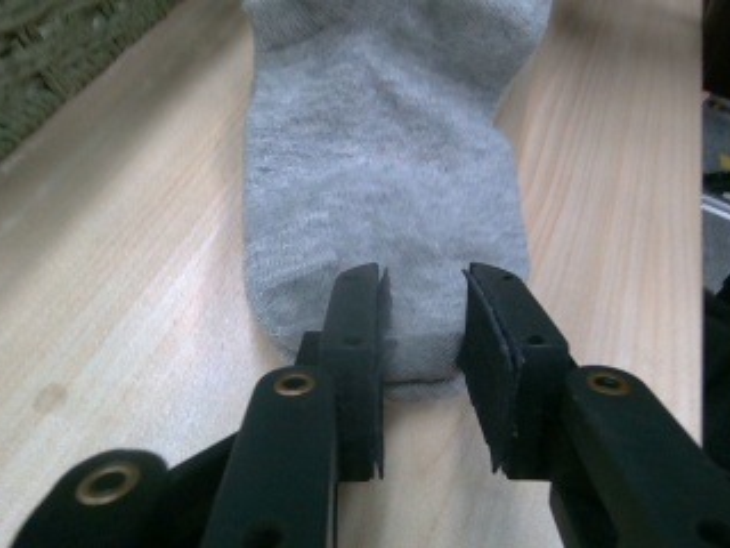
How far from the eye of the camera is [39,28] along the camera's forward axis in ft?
0.42

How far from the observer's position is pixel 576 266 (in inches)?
5.92

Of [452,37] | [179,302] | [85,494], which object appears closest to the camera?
[85,494]

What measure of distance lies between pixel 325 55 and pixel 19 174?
8.8 cm

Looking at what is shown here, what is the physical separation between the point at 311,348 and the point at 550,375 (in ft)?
0.13

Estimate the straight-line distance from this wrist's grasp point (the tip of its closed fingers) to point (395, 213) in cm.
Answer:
2.3

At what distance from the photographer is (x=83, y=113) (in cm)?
14.4

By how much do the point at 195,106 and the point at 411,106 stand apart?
2.63 inches

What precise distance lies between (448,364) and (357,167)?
0.185ft

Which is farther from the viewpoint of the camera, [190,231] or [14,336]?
[190,231]

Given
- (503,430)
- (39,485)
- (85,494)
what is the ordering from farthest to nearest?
(39,485), (503,430), (85,494)

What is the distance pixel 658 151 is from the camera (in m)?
0.18

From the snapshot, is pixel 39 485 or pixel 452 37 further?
pixel 452 37

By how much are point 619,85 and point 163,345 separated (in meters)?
0.20

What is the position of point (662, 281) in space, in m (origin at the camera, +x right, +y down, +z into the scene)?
(0.095, 0.003, 0.154)

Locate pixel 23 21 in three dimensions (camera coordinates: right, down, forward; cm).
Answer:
(-8.3, -6.2, 12.2)

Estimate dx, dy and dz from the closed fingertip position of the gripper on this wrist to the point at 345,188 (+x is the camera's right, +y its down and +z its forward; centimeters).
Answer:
(-1.7, -2.8, 0.8)

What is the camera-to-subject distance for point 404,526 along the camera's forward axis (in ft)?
0.35

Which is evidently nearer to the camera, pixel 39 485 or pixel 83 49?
pixel 39 485

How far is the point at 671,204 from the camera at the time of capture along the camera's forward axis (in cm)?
17.2

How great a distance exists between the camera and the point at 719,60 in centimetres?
109.8

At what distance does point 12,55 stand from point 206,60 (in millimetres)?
56

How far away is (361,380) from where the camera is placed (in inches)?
2.77

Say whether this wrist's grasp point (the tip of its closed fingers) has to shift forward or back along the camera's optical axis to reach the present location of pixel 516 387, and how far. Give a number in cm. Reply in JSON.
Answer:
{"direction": "back", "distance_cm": 4.2}

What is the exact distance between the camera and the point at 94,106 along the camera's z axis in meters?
0.15

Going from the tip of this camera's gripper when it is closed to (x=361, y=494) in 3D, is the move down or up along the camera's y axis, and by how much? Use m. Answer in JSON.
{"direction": "down", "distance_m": 0.041}

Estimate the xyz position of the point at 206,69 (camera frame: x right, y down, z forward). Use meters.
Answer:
(-0.051, -0.066, 0.161)
